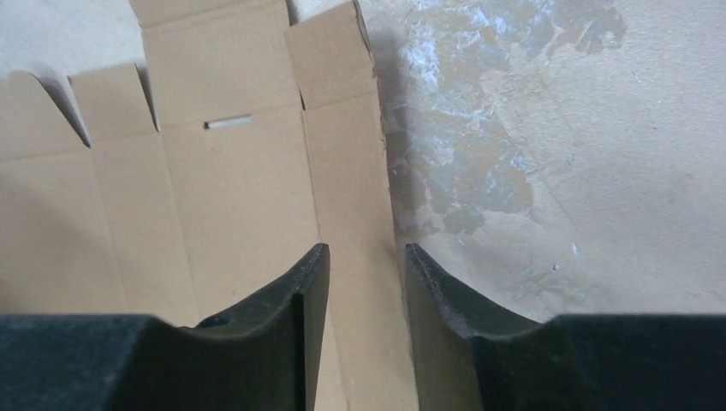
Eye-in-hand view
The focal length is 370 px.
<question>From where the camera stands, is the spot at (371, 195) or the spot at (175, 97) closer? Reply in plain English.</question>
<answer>Comparing the spot at (371, 195) and the spot at (175, 97), the smaller distance from the camera belongs to the spot at (371, 195).</answer>
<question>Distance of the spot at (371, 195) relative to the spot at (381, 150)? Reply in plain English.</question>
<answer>Measured in 3D, the distance from the spot at (381, 150) to the spot at (371, 195) is 2.3 cm.</answer>
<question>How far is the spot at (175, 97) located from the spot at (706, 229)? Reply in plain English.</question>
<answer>The actual distance between the spot at (175, 97) and the spot at (706, 229) is close to 28.0 cm.</answer>
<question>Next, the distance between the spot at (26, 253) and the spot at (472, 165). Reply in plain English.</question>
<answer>The segment joining the spot at (26, 253) and the spot at (472, 165) has a length of 29.6 cm.</answer>
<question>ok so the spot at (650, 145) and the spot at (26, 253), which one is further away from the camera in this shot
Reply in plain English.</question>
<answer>In this photo, of the spot at (650, 145) and the spot at (26, 253), the more distant one is the spot at (26, 253).</answer>
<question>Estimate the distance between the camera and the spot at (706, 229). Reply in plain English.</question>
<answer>The distance between the lens and the spot at (706, 229) is 17.2 cm.</answer>
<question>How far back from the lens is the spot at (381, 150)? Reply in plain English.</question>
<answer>The distance from the camera to the spot at (381, 150) is 17.1 cm.</answer>
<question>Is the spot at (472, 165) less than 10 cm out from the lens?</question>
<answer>Nope</answer>
